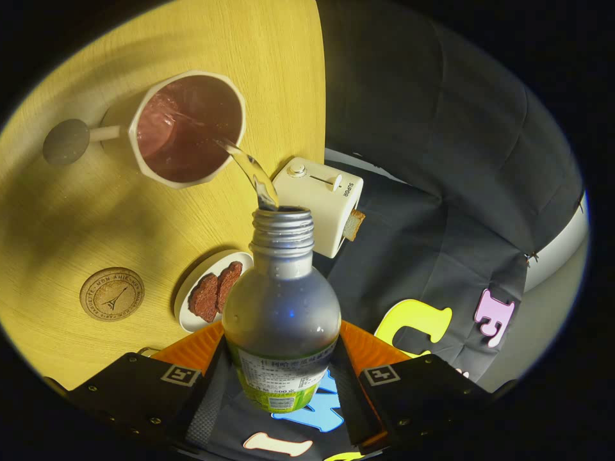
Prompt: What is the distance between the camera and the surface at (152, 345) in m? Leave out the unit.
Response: 0.239

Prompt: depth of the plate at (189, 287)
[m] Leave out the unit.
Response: 0.254

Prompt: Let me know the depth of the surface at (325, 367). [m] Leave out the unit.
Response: 0.103

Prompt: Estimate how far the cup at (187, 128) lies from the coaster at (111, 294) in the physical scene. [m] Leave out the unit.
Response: 0.224

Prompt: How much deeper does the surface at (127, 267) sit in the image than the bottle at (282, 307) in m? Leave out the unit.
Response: 0.086

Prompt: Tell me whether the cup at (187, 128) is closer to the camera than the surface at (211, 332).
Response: no

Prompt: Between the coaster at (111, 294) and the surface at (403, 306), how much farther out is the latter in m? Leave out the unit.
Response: 0.491

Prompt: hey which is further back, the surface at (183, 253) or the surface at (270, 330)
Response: surface at (183, 253)

